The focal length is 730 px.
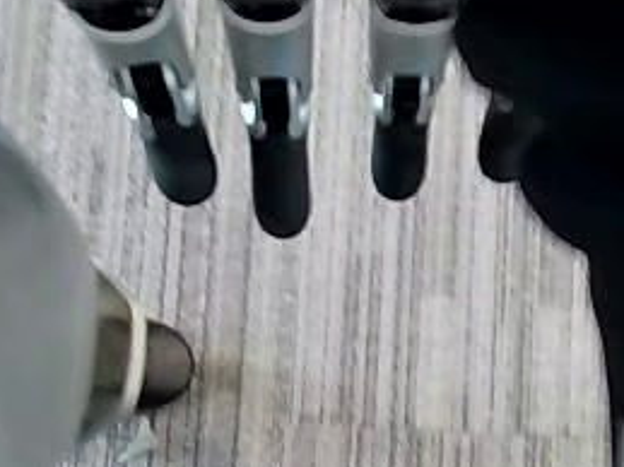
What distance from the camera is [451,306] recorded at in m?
0.57

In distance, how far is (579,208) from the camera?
0.185ft

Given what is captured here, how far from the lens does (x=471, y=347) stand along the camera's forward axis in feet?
1.86

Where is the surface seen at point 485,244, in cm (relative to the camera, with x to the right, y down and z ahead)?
(14.4, 0.9, 59.3)

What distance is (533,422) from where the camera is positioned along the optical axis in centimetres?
56.5

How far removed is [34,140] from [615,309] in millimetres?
518

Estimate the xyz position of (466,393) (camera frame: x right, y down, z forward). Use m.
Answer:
(0.123, 0.126, 0.556)

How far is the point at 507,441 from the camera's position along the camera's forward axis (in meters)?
0.56

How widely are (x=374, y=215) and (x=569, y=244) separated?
0.52 m

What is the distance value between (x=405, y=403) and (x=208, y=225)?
19.8 centimetres

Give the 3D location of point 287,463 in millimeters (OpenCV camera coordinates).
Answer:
(-17, 166, 508)

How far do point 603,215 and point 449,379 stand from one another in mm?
522

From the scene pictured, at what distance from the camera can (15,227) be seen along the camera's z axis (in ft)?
0.43

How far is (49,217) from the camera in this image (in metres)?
0.15

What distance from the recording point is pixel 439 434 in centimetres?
54.1

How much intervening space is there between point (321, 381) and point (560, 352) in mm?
210

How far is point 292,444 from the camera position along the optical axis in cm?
51.1
